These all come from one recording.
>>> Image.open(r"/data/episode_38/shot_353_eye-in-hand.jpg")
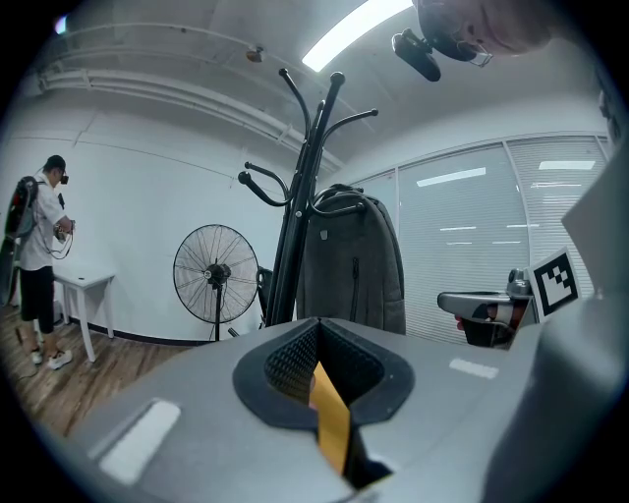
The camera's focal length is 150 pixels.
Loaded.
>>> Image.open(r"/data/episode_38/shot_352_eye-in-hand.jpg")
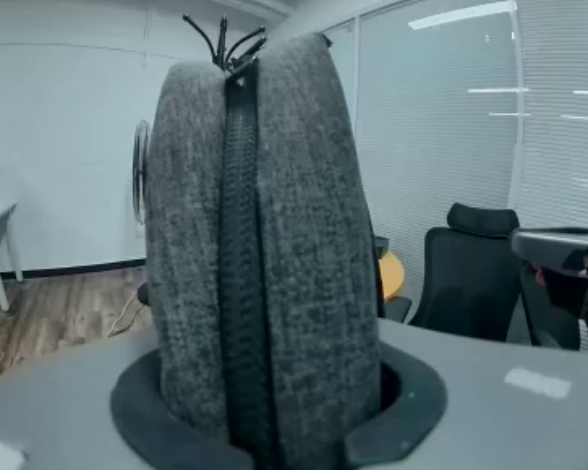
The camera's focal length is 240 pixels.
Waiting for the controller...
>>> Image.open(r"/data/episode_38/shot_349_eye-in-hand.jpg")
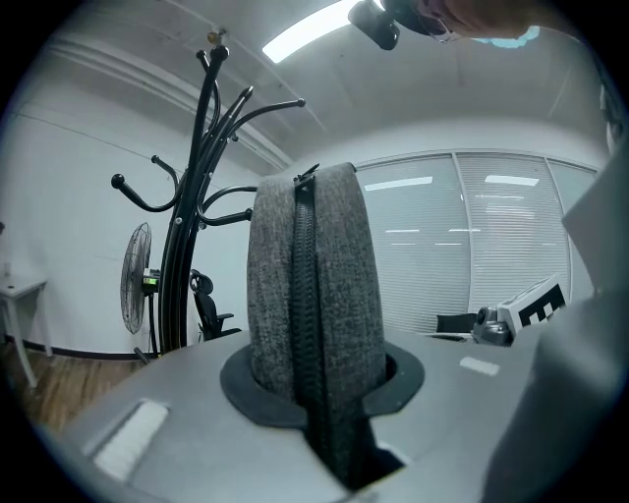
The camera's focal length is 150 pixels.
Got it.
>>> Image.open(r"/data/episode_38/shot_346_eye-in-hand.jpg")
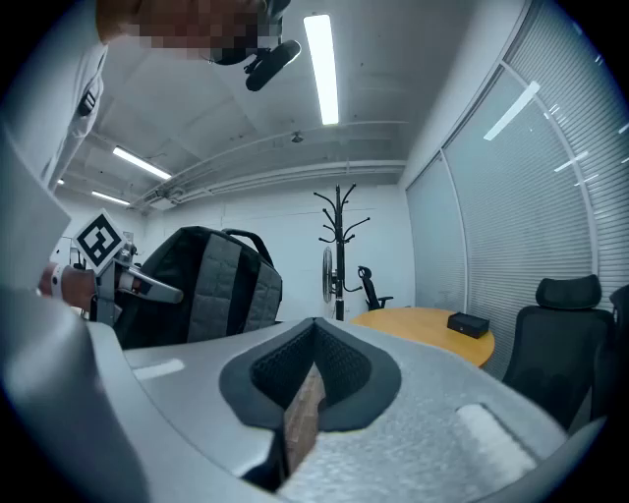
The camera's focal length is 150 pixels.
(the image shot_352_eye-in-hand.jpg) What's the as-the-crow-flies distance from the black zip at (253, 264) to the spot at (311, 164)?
34 millimeters
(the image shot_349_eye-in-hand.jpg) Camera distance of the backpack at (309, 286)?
67 millimeters
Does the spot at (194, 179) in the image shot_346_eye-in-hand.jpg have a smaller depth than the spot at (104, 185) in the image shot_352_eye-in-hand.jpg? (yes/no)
no
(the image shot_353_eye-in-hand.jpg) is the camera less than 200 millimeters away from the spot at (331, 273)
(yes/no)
no
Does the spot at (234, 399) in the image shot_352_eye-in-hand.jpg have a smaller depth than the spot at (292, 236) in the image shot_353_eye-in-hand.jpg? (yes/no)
yes
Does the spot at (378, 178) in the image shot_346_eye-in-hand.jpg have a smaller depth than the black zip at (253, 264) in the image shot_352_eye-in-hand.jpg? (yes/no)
no
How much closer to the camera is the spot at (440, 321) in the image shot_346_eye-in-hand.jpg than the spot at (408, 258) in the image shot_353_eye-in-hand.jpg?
410 millimeters
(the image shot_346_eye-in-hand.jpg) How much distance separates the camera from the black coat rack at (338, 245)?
925 millimeters
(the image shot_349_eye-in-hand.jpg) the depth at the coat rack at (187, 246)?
197 millimeters
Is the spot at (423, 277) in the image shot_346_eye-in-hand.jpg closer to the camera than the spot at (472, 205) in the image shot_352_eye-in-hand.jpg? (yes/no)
no
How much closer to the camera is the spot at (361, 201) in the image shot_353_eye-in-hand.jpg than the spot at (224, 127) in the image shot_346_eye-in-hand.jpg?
1741 millimeters
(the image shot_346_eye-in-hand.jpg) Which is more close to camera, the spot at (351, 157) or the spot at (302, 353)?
the spot at (302, 353)
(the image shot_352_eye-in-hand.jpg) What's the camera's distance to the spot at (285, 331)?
70 millimeters
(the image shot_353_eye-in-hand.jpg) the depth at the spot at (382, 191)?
1497 millimeters
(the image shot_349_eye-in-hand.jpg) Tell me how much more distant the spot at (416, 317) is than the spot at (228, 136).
710 millimeters
